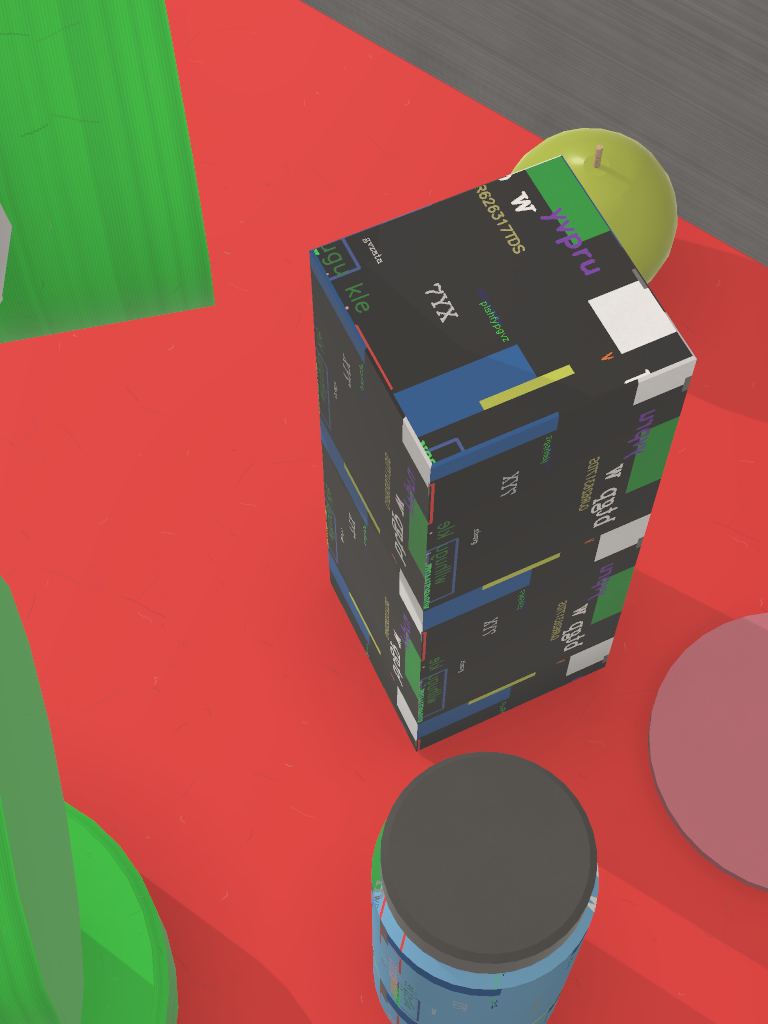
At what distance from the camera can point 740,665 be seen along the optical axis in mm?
594

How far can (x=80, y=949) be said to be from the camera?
412mm

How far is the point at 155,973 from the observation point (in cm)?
51.5

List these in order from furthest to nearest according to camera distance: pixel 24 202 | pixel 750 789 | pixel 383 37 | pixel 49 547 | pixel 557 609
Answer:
1. pixel 383 37
2. pixel 49 547
3. pixel 750 789
4. pixel 557 609
5. pixel 24 202

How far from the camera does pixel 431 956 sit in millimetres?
433

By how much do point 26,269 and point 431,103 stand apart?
0.428 m

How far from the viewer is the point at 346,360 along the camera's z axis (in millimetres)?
448

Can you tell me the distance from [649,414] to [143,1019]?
0.235 metres

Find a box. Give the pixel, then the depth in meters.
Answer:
[489, 441], 0.411 meters

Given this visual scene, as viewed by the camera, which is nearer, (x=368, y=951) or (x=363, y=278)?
(x=363, y=278)

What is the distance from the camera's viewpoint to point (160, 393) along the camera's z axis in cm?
65.1

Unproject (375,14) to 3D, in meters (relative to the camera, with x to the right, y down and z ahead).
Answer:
(-0.006, -0.380, 1.303)

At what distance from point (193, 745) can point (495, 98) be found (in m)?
0.817

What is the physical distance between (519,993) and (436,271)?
18.9 centimetres

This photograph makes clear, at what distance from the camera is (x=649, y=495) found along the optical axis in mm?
484

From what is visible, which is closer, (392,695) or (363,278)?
(363,278)

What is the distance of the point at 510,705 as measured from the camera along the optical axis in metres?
0.587

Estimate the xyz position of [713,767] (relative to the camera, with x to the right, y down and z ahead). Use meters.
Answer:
(0.112, 0.086, 0.577)
